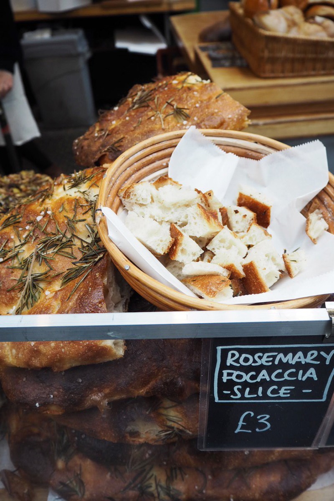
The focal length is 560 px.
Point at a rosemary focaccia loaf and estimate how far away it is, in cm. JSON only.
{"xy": [158, 116], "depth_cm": 72.8}
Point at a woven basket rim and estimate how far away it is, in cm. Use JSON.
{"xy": [152, 281], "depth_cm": 49.4}
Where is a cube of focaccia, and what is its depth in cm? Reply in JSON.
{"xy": [261, 267], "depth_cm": 55.9}
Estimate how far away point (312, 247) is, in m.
0.613
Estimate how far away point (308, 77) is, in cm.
108.9
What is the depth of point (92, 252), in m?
0.577
